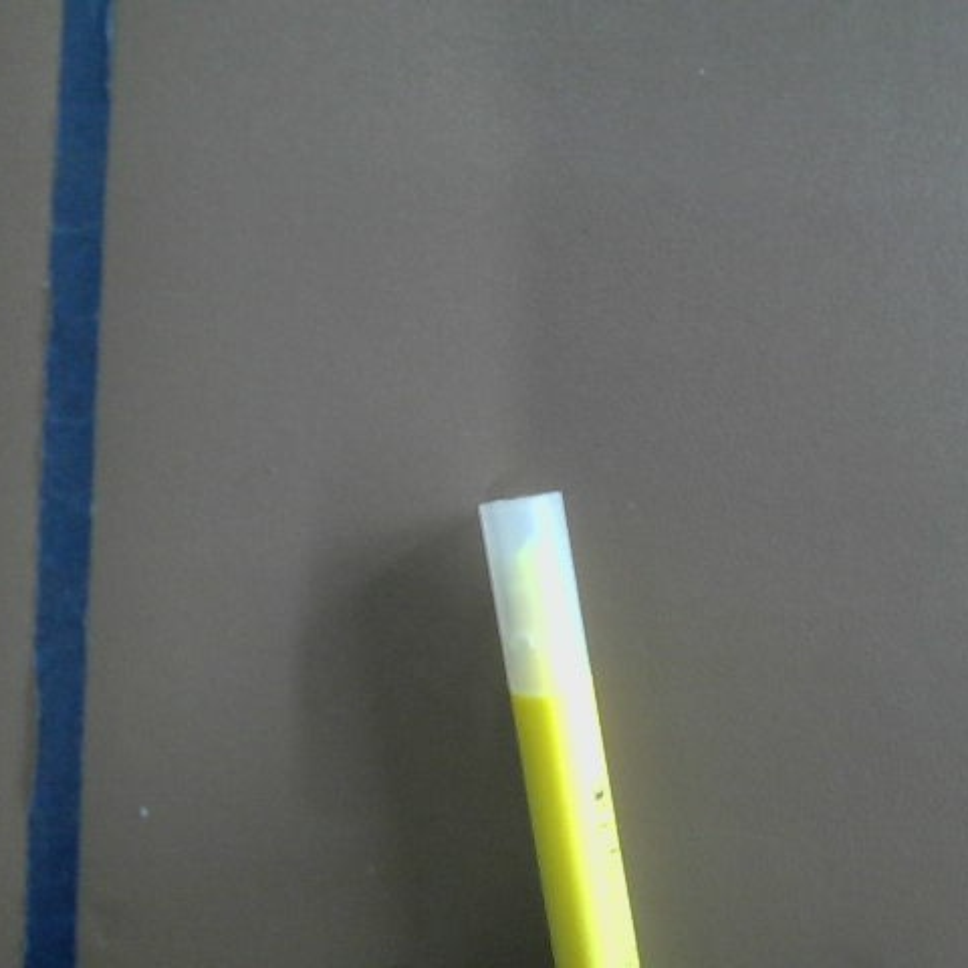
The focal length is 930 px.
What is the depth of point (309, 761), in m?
0.181
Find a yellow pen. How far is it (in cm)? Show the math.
Position in the image: (527, 533)
Edges: (519, 741), (599, 728)
Size in the image = √((599 - 519)² + (741 - 728)²) = 81 px
Physical size ≈ 1.5 cm
Depth = focal length · physical size / size in the image = 930 · 1.5 / 81 = 17.2 cm
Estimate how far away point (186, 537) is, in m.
0.179
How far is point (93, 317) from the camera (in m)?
0.177
